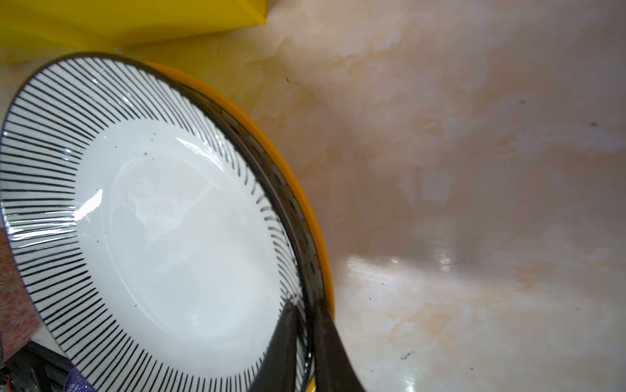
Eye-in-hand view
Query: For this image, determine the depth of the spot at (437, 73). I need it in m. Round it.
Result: Depth: 0.09 m.
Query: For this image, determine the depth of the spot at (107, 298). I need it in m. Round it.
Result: Depth: 0.16 m.
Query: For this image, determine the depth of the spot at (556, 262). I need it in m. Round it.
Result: Depth: 0.10 m.
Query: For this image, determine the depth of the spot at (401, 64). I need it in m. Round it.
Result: Depth: 0.10 m.
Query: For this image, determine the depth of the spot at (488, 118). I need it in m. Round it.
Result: Depth: 0.09 m.
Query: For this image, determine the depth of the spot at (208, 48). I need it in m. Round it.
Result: Depth: 0.12 m.
